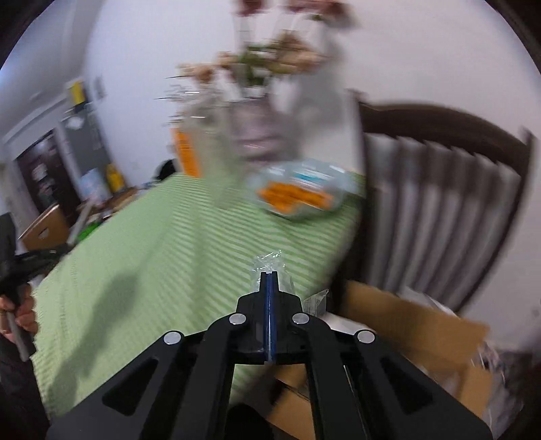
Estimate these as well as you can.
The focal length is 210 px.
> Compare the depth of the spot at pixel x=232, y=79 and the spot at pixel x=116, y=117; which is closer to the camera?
The spot at pixel x=232, y=79
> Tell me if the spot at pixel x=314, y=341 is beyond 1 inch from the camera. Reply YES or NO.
YES
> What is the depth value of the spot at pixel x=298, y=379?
10.3 inches
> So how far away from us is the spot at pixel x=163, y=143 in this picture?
42.4 inches
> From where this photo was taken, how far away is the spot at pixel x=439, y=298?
15.0 inches
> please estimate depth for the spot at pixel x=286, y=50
12.2 inches
